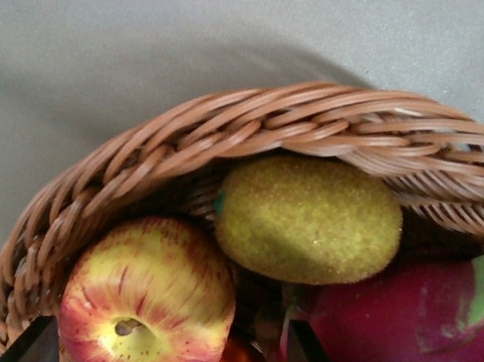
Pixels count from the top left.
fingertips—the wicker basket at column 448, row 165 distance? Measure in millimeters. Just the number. 121
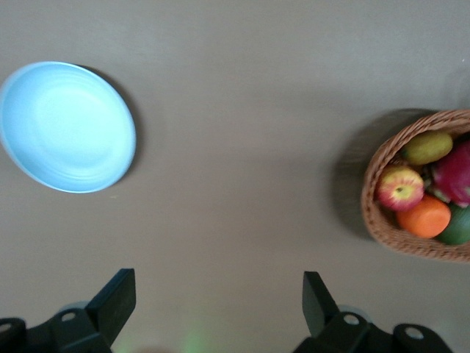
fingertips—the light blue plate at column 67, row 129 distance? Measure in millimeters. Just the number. 404
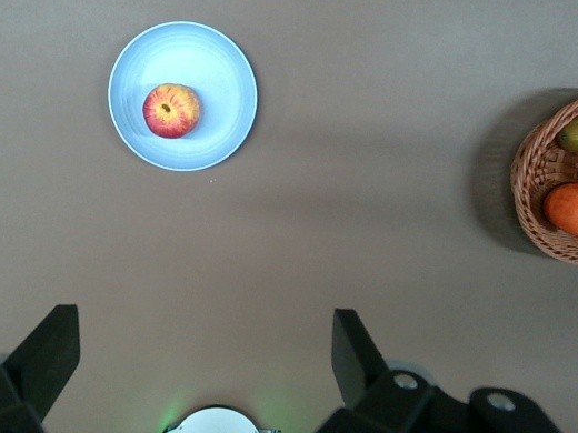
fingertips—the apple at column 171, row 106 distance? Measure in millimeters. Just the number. 409
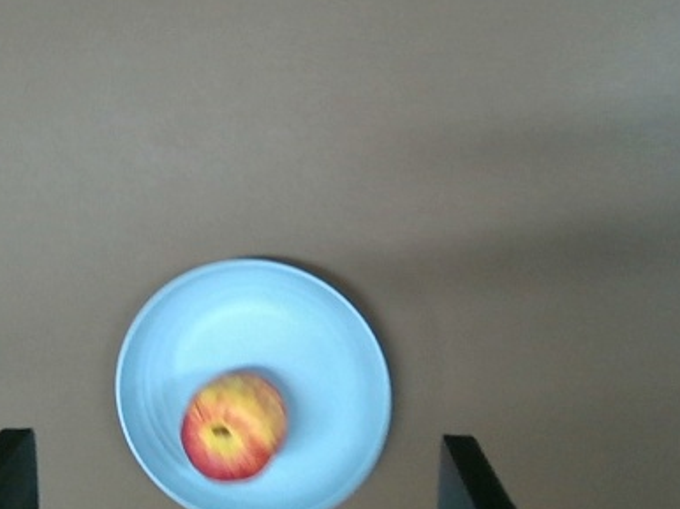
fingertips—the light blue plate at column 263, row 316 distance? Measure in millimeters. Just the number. 341
